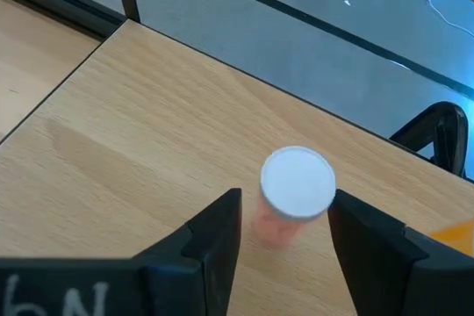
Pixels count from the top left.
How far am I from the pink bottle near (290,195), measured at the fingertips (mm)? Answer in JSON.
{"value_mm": 18}
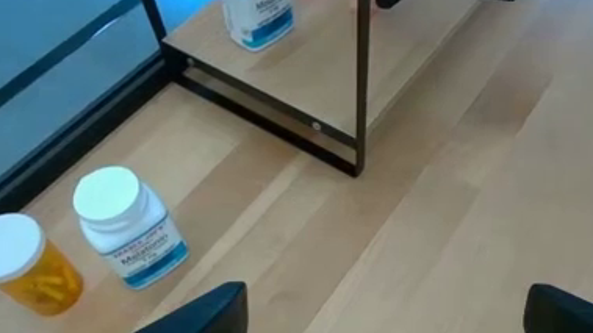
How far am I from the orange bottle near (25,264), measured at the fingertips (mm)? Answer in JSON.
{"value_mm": 268}
